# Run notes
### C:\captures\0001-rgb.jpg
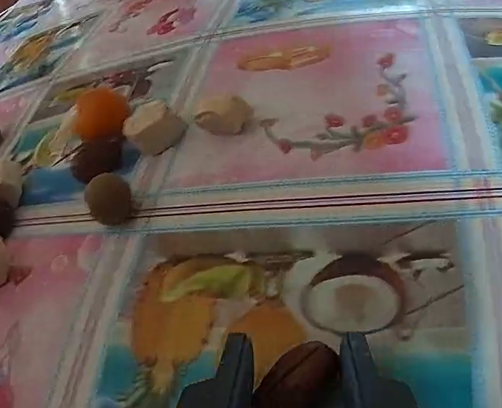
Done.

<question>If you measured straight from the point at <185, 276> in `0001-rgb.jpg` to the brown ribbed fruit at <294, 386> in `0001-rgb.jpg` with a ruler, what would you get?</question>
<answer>approximately 0.068 metres</answer>
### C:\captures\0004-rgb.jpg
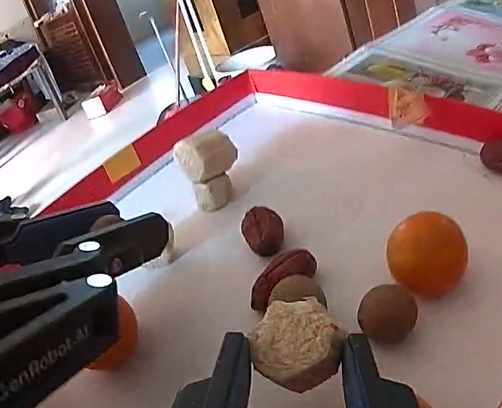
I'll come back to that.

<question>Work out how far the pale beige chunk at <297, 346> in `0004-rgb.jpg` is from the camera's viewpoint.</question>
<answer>approximately 0.113 metres</answer>
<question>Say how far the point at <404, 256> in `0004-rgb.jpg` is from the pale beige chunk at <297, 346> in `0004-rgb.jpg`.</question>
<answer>approximately 0.064 metres</answer>
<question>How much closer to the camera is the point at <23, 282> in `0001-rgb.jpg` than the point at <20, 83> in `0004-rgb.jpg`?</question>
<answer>3.462 metres</answer>
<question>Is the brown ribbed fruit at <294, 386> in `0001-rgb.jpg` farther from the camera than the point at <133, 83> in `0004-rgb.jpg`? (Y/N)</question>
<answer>N</answer>
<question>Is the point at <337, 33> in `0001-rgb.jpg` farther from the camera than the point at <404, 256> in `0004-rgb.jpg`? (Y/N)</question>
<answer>Y</answer>
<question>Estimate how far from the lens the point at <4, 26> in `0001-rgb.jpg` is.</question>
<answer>approximately 0.545 metres</answer>
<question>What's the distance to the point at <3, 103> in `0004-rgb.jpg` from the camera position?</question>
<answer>approximately 3.581 metres</answer>
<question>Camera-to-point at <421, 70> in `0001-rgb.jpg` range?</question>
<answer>approximately 0.204 metres</answer>
